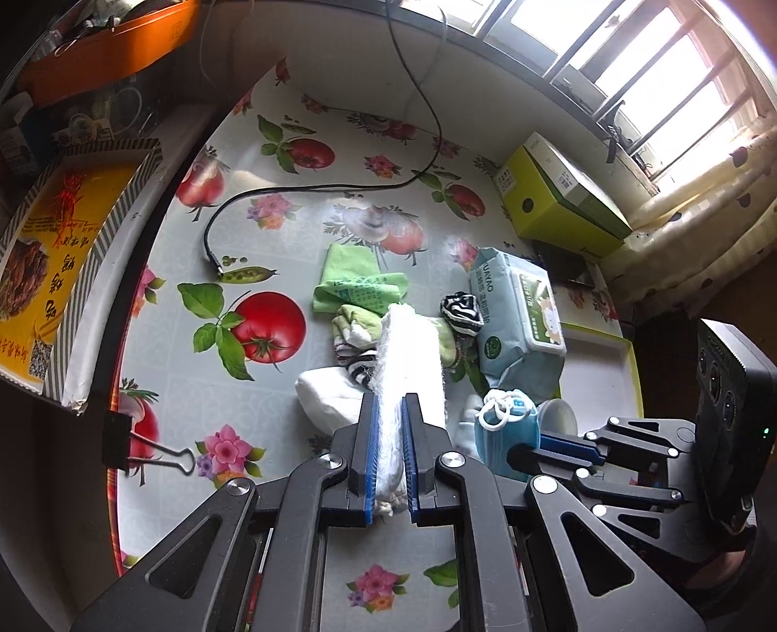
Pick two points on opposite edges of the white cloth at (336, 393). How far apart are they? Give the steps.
Physical size ≈ 4.4 cm
Endpoints: (304, 410), (356, 384)
Apparent size = √((356 − 304)² + (410 − 384)²) = 58 px
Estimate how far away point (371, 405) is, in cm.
11.1
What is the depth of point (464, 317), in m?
0.274
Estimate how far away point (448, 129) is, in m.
0.449
